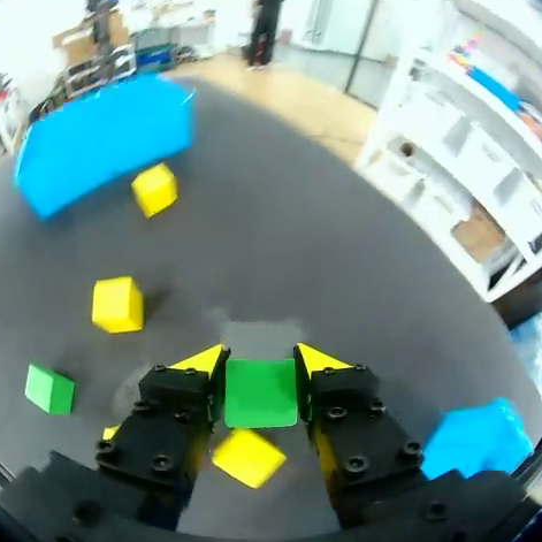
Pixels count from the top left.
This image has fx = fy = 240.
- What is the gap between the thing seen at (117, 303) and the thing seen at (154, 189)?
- 8.3 cm
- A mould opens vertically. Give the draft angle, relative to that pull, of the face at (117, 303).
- 86 deg
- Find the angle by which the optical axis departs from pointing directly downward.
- 30 deg
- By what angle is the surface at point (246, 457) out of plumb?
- 88 deg
